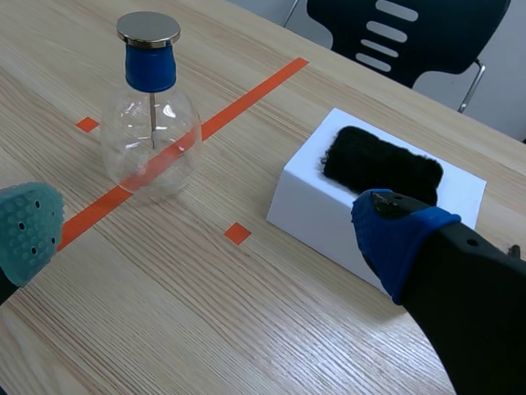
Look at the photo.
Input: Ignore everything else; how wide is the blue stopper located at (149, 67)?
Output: 37 mm
